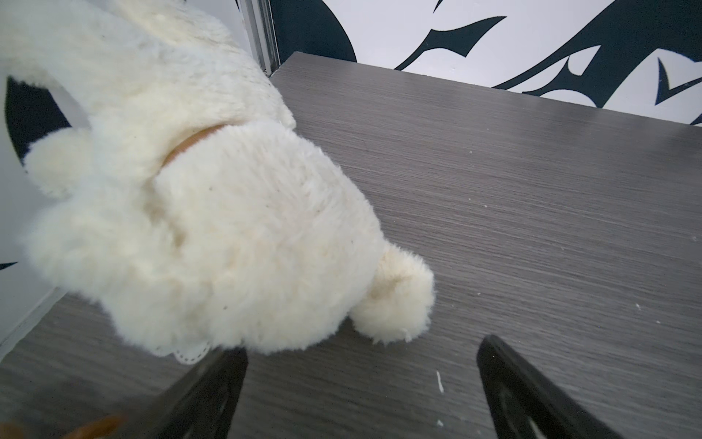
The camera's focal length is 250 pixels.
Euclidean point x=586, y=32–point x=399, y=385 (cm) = 46
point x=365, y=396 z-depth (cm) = 14
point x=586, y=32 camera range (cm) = 32
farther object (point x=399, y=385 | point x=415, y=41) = point x=415, y=41
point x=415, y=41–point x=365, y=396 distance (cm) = 42
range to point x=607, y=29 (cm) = 32
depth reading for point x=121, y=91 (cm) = 11
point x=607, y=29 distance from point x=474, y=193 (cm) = 31
